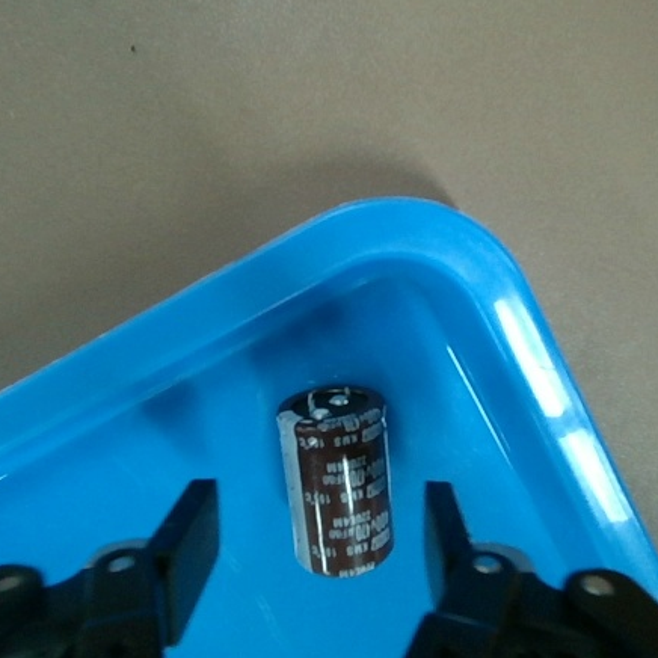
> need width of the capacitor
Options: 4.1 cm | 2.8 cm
2.8 cm
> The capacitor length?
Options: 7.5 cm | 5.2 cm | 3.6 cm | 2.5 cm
5.2 cm
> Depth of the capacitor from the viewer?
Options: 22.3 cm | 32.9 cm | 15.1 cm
15.1 cm
